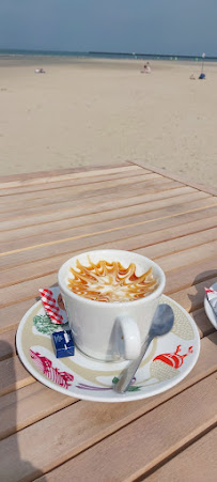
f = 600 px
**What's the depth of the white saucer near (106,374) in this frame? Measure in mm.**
Close to 508mm.

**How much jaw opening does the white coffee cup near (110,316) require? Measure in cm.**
9.3cm or so.

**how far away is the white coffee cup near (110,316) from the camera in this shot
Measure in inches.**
Depth: 19.5in.

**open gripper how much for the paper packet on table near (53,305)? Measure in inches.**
roughly 0.7in

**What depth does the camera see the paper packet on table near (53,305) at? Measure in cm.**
Roughly 58.9cm.

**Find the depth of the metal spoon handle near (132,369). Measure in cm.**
I'd estimate 49.9cm.

